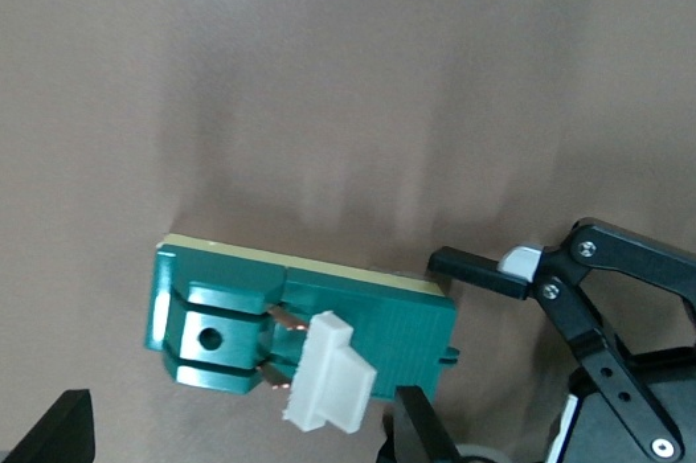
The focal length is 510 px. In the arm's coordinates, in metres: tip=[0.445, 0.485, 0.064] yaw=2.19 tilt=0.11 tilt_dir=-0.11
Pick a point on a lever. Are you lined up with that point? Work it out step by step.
Lever: pixel (328, 390)
Spot straight below the gripper: (251, 368)
Offset right in the image ≈ 0.027 m
Offset up in the image ≈ 0.003 m
Image right, in the arm's axes = (cos(yaw), sin(yaw)) = (cos(2.19), sin(2.19)) = (-0.580, 0.814)
Image up, in the arm's axes = (-sin(yaw), cos(yaw)) = (-0.814, -0.580)
Move = offset right * image right + offset up * image up = 0.027 * (-0.580, 0.814) + 0.003 * (-0.814, -0.580) = (-0.018, 0.020) m
New position = tip + move = (0.445, 0.485) + (-0.018, 0.020) = (0.427, 0.505) m
Distance to move = sqrt((-0.018)^2 + 0.020^2) = 0.027 m
Lined up (within 0.02 m)? 0.027 >= 0.02, so no
